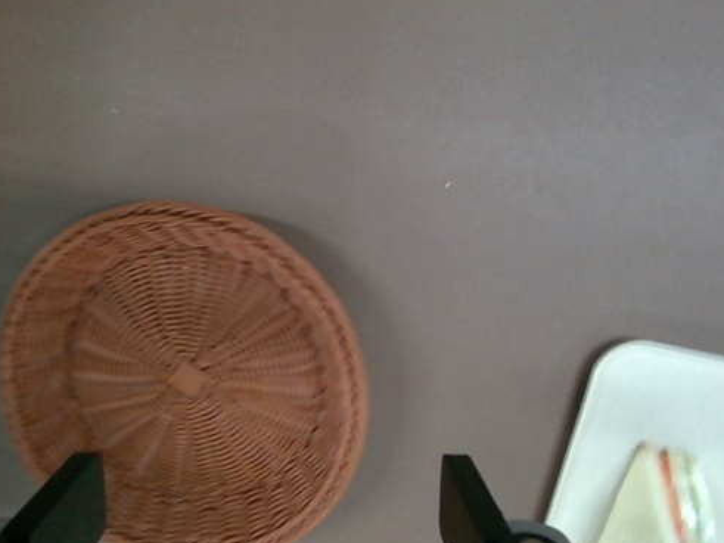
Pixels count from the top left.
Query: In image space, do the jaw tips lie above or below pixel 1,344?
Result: In the photo, the jaw tips are below pixel 1,344.
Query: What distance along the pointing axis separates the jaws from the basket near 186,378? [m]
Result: Around 0.295 m to go.
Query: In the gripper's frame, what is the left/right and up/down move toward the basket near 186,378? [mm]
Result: It's 95 mm left and 81 mm down in the gripper's frame.
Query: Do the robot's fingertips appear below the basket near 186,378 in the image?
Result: Yes.
